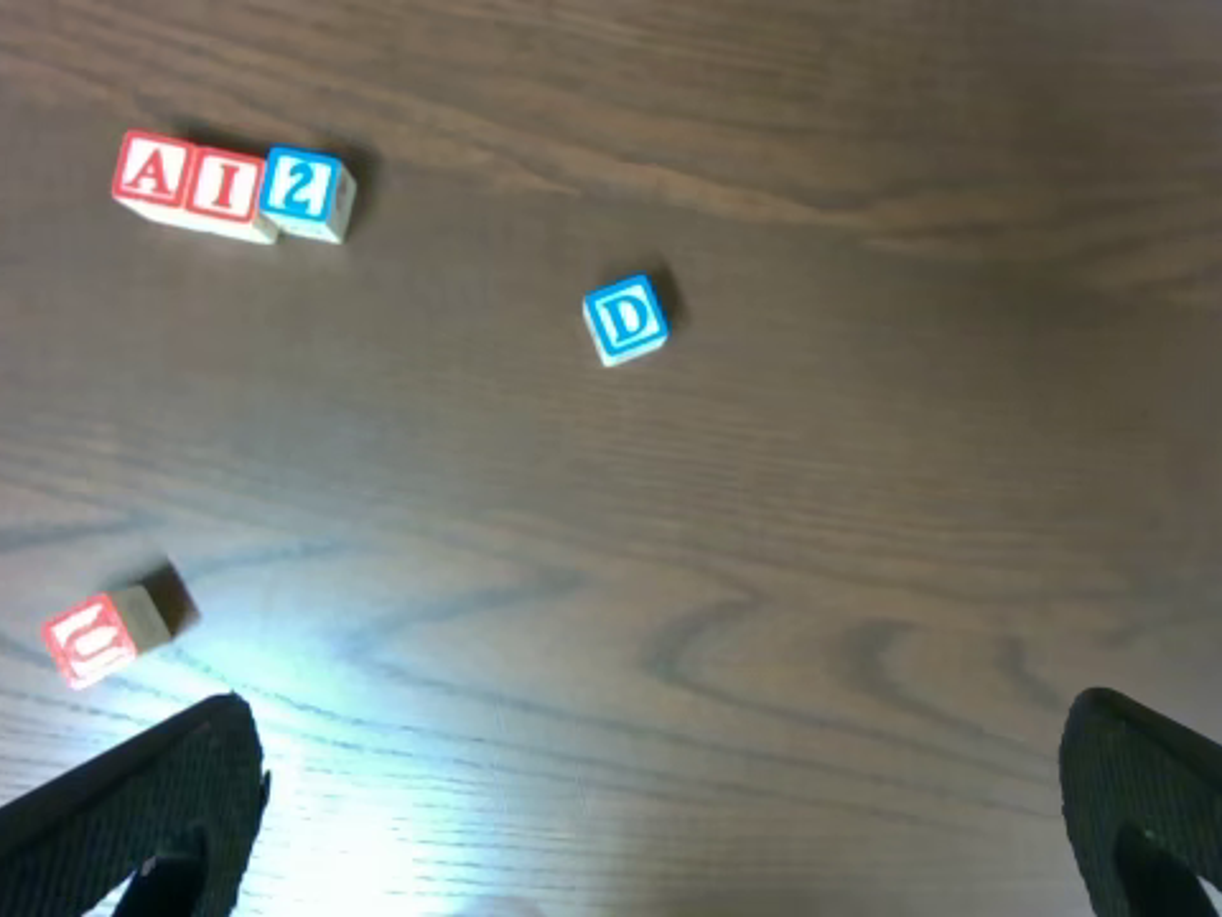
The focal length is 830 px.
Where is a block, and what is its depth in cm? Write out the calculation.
Position in the image: (309, 194)
Edge pixels: (300, 236), (315, 154)
Span in the image = √((315 − 300)² + (236 − 154)²) = 83 px
Actual span ≈ 3.6 cm
Depth = focal length × actual span / span in the image = 830 × 3.6 / 83 = 36.0 cm
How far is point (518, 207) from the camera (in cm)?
39.2
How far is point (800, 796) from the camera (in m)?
0.392
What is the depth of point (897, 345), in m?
0.405
